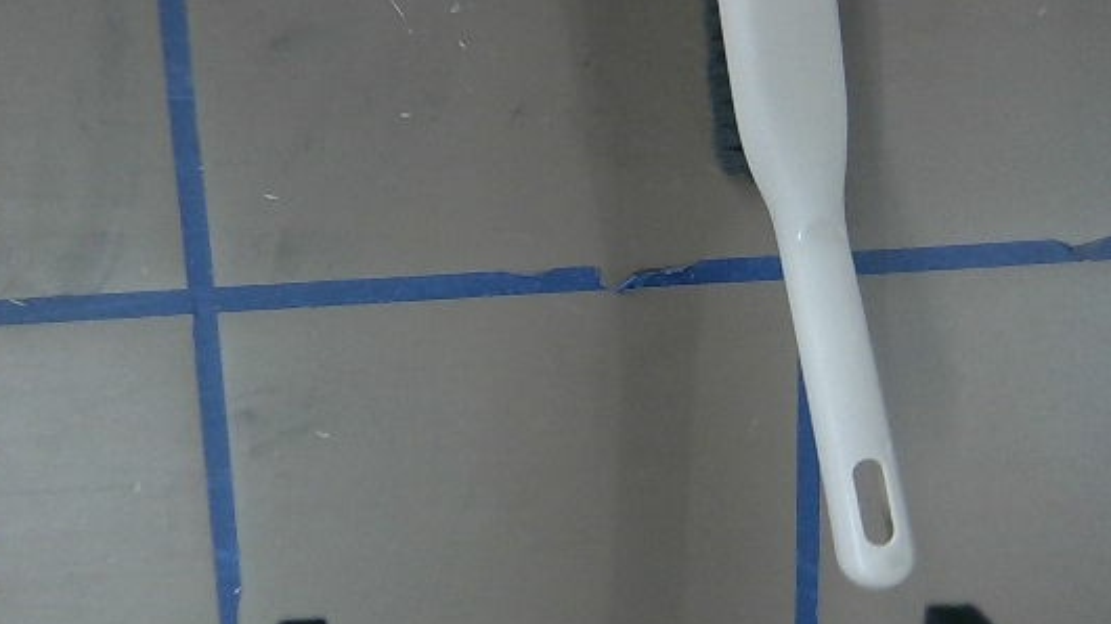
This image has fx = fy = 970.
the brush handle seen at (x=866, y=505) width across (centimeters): 2.2
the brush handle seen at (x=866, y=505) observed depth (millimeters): 313
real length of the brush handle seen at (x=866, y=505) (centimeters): 11.9
